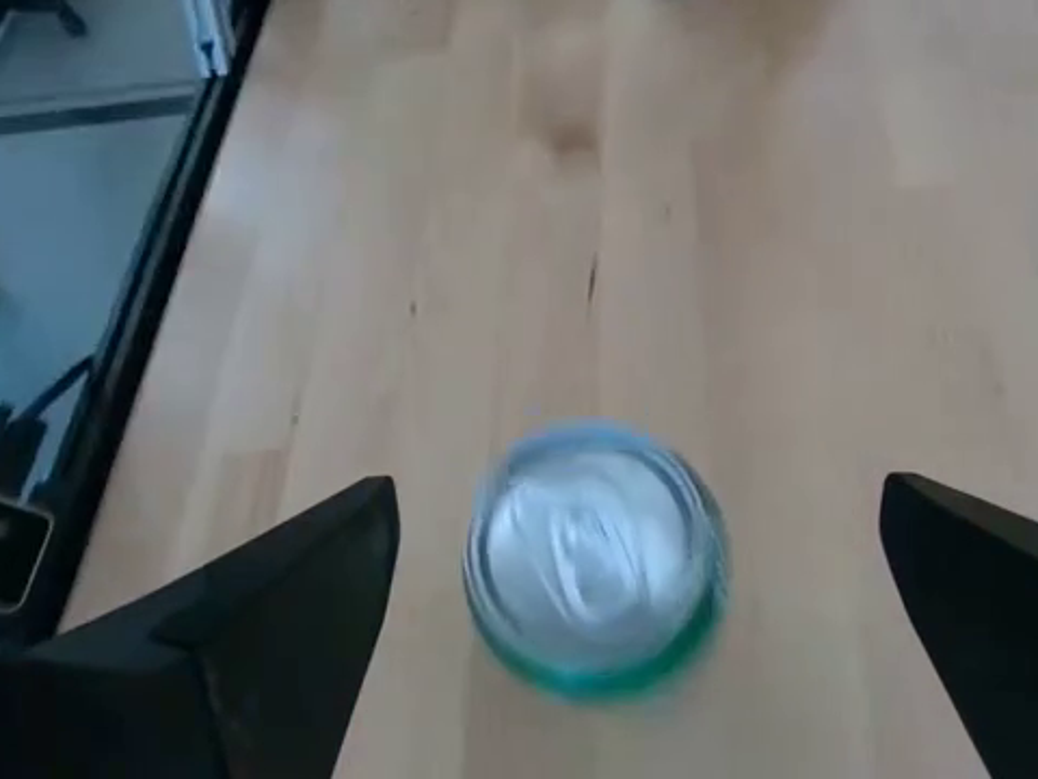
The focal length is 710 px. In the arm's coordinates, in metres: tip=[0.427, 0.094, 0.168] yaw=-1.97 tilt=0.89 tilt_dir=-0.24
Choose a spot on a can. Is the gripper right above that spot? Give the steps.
Can: pixel (597, 559)
Where the gripper would land: (671, 589)
Offset right in the image ≈ -0.014 m
Offset up in the image ≈ 0.006 m
Image right, in the arm's axes = (cos(yaw), sin(yaw)) = (cos(-1.97), sin(-1.97)) = (-0.389, -0.921)
Image up, in the arm's axes = (-sin(yaw), cos(yaw)) = (0.921, -0.389)
Move = offset right × image right + offset up × image up = -0.014 × (-0.389, -0.921) + 0.006 × (0.921, -0.389) = (0.011, 0.011) m
Target = tip + move = (0.427, 0.094) + (0.011, 0.011) = (0.438, 0.105) m
Distance to move = √(0.011² + 0.011²) = 0.016 m
Lined up (within 0.02 m)? 0.016 < 0.02, so yes
